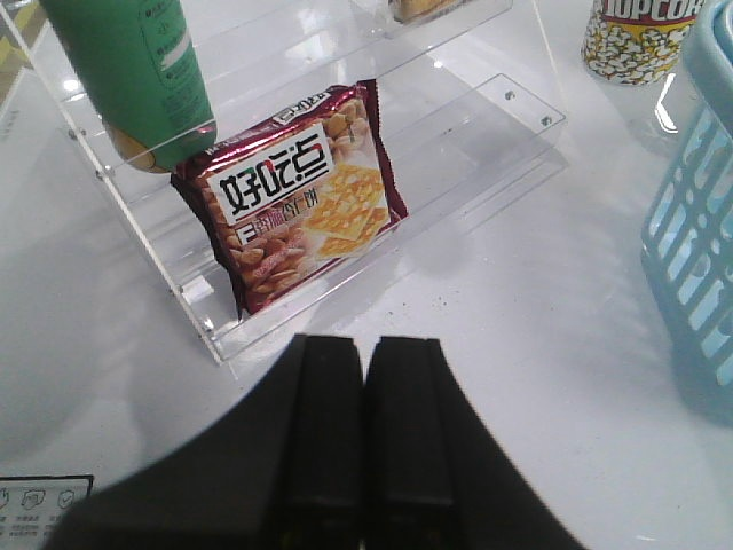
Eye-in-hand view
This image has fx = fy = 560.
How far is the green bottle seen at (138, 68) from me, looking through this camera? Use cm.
I'd say 30.1 cm.
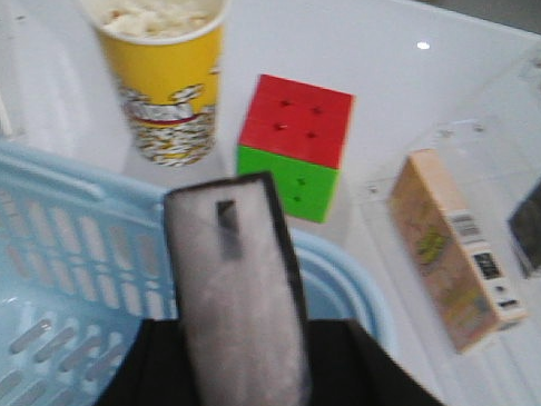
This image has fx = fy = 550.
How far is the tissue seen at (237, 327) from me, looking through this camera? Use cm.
I'd say 9.6 cm.
